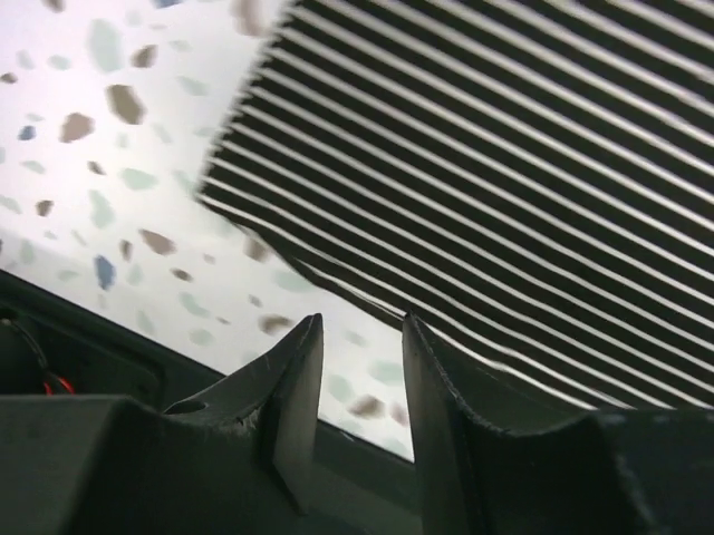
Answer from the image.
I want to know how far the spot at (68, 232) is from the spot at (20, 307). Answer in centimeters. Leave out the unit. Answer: 6.3
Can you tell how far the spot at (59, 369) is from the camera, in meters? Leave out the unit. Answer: 0.278
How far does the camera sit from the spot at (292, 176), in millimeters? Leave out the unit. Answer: 220
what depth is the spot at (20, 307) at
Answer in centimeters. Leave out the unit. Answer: 27.0
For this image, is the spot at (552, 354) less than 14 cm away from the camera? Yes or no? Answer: No.
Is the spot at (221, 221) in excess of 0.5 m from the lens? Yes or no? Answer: No.
